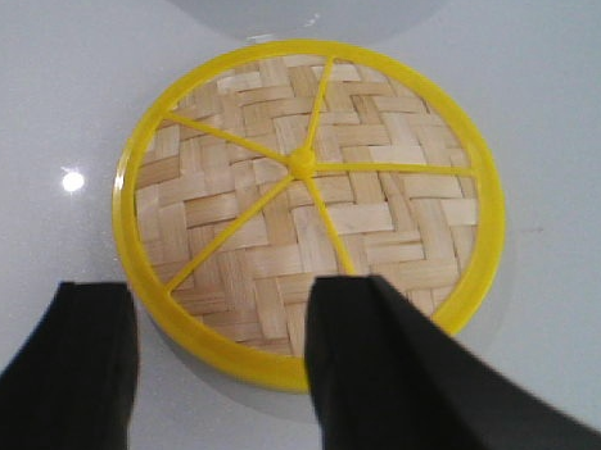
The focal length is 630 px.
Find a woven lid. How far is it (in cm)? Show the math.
Pixel: (296, 162)
Edge pixels: (129, 274), (480, 139)
Size in the image = sqrt((480 - 129)^2 + (274 - 139)^2) = 376 px
True size: about 21.8 cm
Distance = focal length * true size / size in the image = 630 * 21.8 / 376 = 36.5 cm
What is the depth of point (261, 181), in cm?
35.2
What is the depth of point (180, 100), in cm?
40.2
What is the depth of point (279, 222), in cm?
33.9
